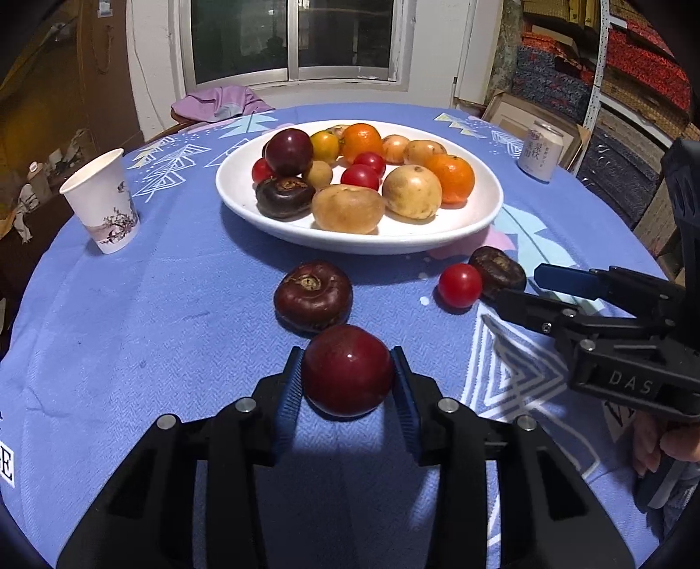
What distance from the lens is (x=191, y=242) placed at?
0.189 meters

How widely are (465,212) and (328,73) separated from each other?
136.5cm

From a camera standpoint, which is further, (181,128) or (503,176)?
(181,128)

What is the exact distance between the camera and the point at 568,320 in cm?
9.1

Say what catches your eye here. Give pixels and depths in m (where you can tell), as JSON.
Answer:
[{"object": "white plate", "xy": [481, 215]}, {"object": "dark brown fruit", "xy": [313, 294], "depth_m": 0.136}, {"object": "purple cloth", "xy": [219, 103], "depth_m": 0.757}, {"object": "dark red plum", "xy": [348, 370], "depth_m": 0.097}, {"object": "drink can", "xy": [540, 151], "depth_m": 0.287}, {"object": "paper cup", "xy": [103, 201]}]

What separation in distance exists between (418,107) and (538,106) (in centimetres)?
101.3

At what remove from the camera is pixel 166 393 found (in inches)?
4.39

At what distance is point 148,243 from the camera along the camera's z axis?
0.622ft

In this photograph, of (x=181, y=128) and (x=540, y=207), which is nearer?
(x=540, y=207)

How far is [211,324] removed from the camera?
0.468 feet

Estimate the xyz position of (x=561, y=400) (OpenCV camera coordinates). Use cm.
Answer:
(13.0, 6.7, 11.2)

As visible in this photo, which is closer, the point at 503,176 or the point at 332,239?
the point at 332,239

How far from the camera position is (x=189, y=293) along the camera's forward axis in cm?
15.7

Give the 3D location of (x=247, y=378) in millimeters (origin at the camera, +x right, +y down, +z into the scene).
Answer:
(-49, 45, 124)

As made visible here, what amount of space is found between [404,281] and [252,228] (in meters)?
0.124

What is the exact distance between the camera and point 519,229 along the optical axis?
0.721 ft

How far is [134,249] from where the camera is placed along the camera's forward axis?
0.185 metres

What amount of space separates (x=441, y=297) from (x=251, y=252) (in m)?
0.133
